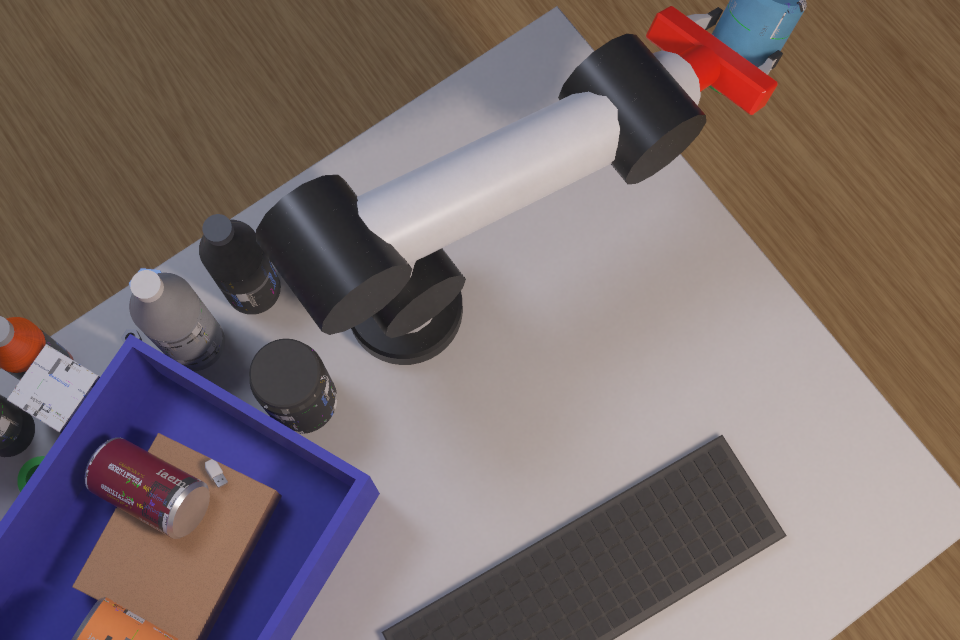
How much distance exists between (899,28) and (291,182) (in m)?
1.437

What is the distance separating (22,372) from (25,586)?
0.237m

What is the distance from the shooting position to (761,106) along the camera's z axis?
135.0cm

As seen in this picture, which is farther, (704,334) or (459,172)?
(704,334)

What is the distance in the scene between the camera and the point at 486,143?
3.895ft

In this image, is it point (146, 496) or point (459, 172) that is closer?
point (459, 172)

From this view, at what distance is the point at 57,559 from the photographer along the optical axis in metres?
1.375

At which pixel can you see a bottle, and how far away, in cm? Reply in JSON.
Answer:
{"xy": [175, 319], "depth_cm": 128.5}

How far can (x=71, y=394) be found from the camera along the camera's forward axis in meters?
1.309

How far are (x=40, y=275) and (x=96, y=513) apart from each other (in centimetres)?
102.0

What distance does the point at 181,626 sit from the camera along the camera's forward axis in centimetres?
131.1

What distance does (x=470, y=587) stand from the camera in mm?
1351

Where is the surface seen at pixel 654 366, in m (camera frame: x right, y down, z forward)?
(0.200, 0.053, 1.434)

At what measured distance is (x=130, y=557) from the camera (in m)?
1.332

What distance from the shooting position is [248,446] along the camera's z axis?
140.9 cm

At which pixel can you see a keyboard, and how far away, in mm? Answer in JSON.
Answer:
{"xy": [613, 560], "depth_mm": 1358}

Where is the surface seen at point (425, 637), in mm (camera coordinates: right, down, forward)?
(-58, 339, 1334)

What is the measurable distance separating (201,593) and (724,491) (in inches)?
22.64

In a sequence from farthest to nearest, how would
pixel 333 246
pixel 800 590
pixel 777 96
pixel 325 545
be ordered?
pixel 777 96, pixel 800 590, pixel 325 545, pixel 333 246
